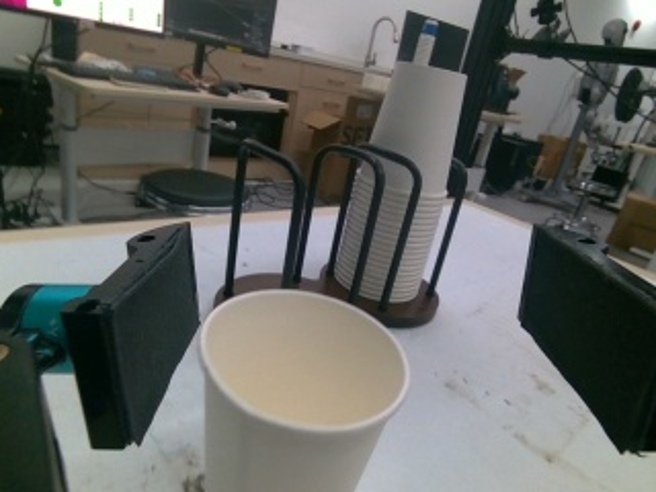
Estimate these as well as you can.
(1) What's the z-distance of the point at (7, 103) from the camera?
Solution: Looks like 2.183 m.
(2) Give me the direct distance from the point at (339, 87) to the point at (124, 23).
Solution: Around 1.803 m.
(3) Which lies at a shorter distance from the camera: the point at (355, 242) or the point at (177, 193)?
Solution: the point at (355, 242)
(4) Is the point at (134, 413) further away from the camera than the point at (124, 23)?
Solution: no
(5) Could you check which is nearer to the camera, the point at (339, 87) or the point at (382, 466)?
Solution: I'd say the point at (382, 466).
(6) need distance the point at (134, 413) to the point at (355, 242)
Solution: Around 0.296 m, point to point.
